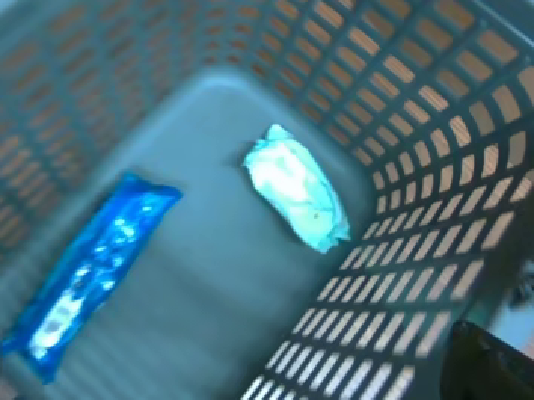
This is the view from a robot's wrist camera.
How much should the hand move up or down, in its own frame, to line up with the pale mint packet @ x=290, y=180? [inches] Down 5.2 inches.
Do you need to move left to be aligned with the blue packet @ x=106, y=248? Yep.
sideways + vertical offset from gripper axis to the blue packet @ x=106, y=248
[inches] Left 3.6 inches, down 6.5 inches.
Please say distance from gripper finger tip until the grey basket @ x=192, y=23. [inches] ~13.1 inches.
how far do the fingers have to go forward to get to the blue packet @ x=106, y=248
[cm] ~27.4 centimetres.
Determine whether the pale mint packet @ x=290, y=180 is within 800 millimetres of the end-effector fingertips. Yep.
